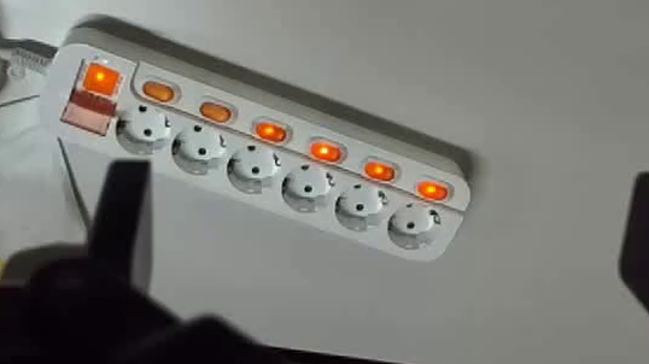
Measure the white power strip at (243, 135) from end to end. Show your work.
True span: about 31.5 cm
Opposite edges: (50, 69), (465, 212)
Span in pixels = sqrt((465 - 50)^2 + (212 - 69)^2) = 439 px
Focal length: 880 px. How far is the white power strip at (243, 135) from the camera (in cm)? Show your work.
Distance from the camera = focal length * true span / span in pixels = 880 * 31.5 / 439 = 63.1 cm
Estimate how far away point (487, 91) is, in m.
0.647
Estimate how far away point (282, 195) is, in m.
0.649
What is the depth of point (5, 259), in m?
0.699
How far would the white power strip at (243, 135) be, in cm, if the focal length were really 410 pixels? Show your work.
Distance from the camera = focal length * true span / span in pixels = 410 * 31.5 / 439 = 29.4 cm
